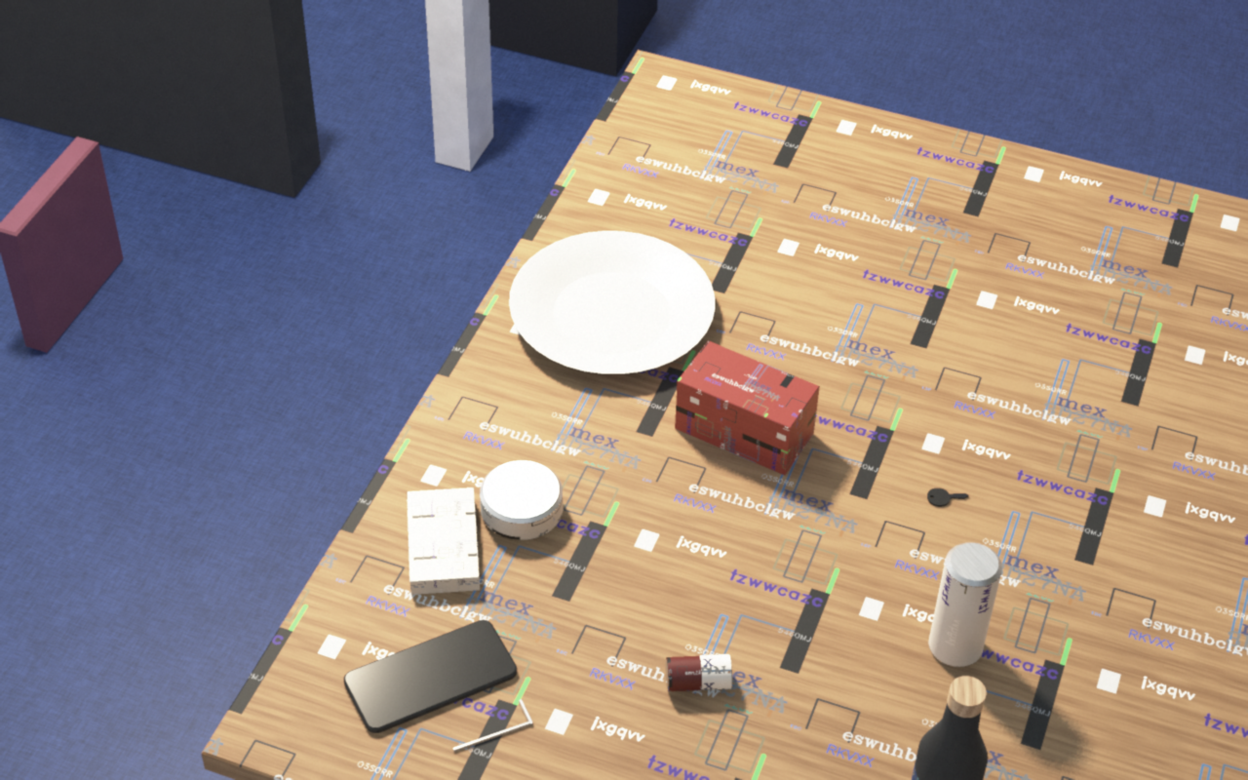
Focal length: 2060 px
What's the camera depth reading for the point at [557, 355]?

~2.26 m

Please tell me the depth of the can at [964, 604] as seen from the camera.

~1.93 m

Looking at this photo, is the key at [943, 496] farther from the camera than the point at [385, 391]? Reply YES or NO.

NO

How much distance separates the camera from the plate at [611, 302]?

~2.34 m

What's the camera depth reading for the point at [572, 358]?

~2.26 m

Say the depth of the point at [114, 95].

~3.83 m

